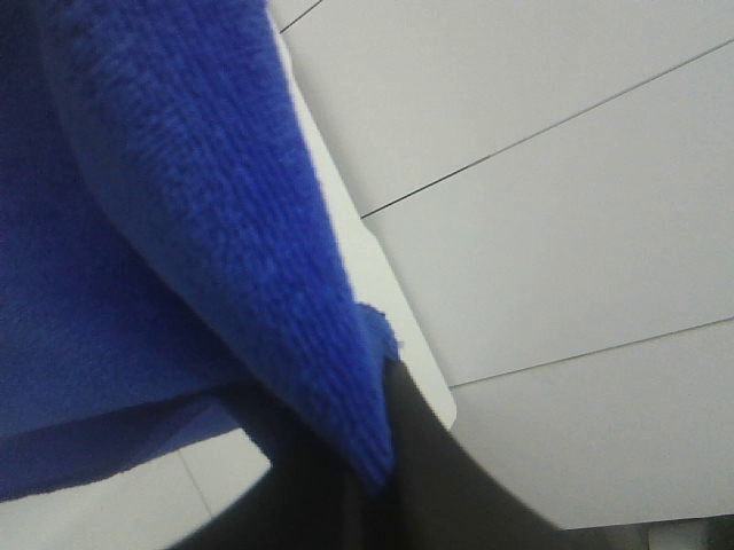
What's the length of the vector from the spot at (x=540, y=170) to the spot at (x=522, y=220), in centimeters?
Straight line: 9.4 cm.
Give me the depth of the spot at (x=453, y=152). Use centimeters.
That's 98.2 cm.
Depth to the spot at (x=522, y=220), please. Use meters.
Its depth is about 0.982 m.
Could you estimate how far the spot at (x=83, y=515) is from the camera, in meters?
Approximately 0.558 m.
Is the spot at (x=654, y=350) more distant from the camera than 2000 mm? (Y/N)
N.
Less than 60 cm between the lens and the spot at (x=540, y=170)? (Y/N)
N.
